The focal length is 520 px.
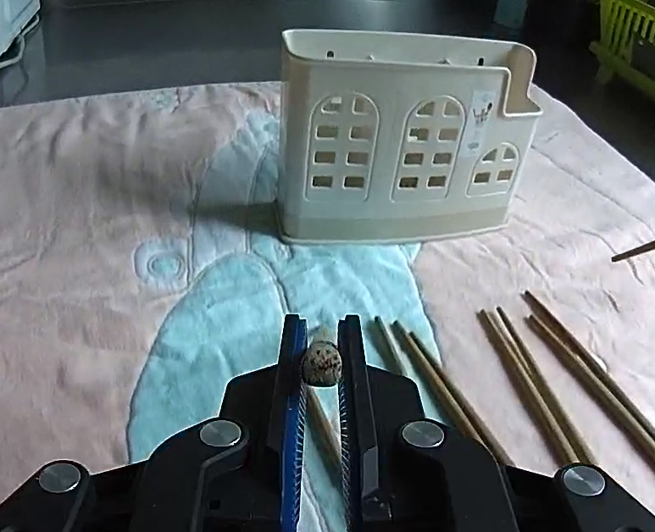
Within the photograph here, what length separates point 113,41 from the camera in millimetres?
725

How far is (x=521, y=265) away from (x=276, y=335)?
19.6 cm

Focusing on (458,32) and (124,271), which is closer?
(124,271)

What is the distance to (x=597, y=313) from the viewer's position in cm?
35.6

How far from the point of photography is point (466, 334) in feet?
1.097

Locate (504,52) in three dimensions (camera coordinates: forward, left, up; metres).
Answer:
(0.373, -0.142, 0.166)

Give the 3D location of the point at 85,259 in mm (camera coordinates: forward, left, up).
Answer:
(344, 172, 1)

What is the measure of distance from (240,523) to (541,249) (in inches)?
15.13

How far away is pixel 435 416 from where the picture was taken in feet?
0.934

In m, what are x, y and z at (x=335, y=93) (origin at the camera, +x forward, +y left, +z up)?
(0.310, -0.005, 0.106)

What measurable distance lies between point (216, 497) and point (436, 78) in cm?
29.6

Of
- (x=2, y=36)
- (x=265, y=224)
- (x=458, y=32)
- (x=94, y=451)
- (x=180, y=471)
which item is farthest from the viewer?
(x=458, y=32)

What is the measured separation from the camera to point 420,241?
1.308ft

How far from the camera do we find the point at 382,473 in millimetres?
77

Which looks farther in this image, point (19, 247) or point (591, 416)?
point (19, 247)

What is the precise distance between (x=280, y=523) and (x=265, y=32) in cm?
84.9

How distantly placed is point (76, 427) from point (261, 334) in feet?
0.411

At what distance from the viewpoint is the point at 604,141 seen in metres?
0.587

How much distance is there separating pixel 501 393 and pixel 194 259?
0.222 metres

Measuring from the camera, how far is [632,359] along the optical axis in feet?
1.061

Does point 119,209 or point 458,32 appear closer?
point 119,209

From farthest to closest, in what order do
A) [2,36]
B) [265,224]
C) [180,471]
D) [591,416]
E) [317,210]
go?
[2,36] → [265,224] → [317,210] → [591,416] → [180,471]

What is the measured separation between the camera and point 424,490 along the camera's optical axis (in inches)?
2.93
